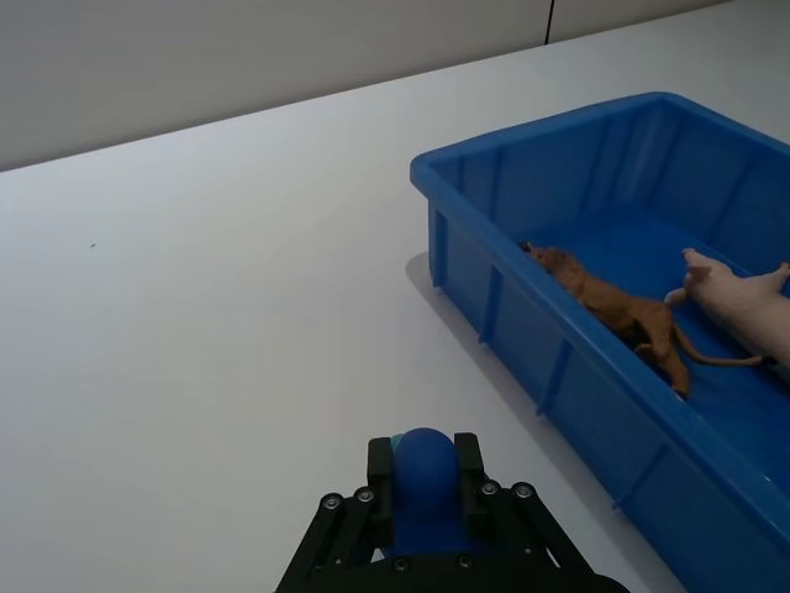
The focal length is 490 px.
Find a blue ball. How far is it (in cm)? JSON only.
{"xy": [428, 491], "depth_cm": 15.2}
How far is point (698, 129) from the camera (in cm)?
26.7
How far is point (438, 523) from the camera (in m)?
0.15
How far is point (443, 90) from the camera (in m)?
0.46
